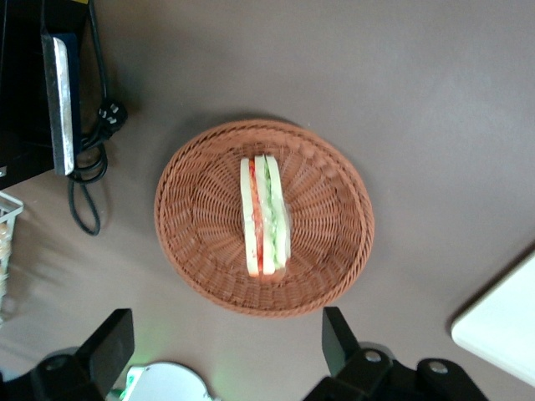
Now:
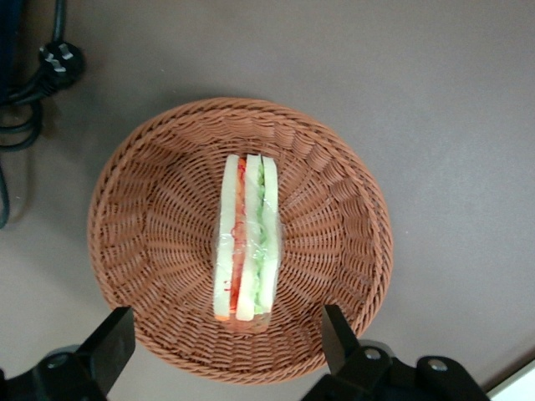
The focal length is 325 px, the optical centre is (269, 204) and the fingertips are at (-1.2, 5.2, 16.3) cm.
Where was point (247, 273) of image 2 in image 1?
[266, 243]
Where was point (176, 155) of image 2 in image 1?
[205, 164]
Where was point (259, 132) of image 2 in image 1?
[260, 139]
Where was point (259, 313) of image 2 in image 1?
[277, 268]
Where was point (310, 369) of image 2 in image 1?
[328, 301]
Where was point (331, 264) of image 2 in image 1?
[333, 224]
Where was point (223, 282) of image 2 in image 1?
[251, 252]
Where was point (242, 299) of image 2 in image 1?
[266, 260]
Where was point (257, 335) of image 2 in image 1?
[288, 283]
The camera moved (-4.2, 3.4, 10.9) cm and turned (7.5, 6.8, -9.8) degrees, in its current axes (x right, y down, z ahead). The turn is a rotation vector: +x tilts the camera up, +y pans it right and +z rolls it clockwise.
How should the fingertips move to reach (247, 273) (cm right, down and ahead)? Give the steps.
Match in image 1: (266, 243)
Lens distortion: small
Corrected for the turn = (266, 243) rotated by (-7.5, -6.8, 9.8) degrees = (216, 283)
Disparity in x = 216 - 247 = -31 px
Pixels from centre = 216 - 269 = -53 px
Depth = (focal length * move right - pixels from centre * move ahead) / disparity = (325 * (-4.2) - (-53) * 10.9) / (-31) = (-1365 - (-577.7)) / (-31) = -787.3 / (-31) = 25.4 cm
Right of the camera = (x - centre x) * depth / focal length = (247 - 269) * 25.4 / 325 = -1.7 cm
Down from the camera = (y - centre y) * depth / focal length = (273 - 204) * 25.4 / 325 = 5.4 cm
Offset = (right, down, depth) - fingertips = (-1.7, 5.4, 25.4) - (-1.2, 5.2, 16.3) = (-0.5, 0.2, 9.1) cm
Between the fingers? no
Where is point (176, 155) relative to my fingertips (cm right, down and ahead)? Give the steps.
Match in image 1: (205, 164)
Lens distortion: small
Corrected for the turn = (205, 164) rotated by (-7.5, -6.8, 9.8) degrees = (169, 192)
Disparity in y = 192 - 155 = 37 px
Pixels from centre = 192 - 204 = -12 px
Depth = (focal length * move down - pixels from centre * move ahead) / disparity = (325 * 3.4 - (-12) * 10.9) / 37 = (1105 - (-130.8)) / 37 = 1235.8 / 37 = 33.4 cm
Right of the camera = (x - centre x) * depth / focal length = (176 - 269) * 33.4 / 325 = -9.6 cm
Down from the camera = (y - centre y) * depth / focal length = (155 - 204) * 33.4 / 325 = -5.0 cm
Offset = (right, down, depth) - fingertips = (-9.6, -5.0, 33.4) - (-1.2, 5.2, 16.3) = (-8.4, -10.2, 17.1) cm
Between the fingers? no
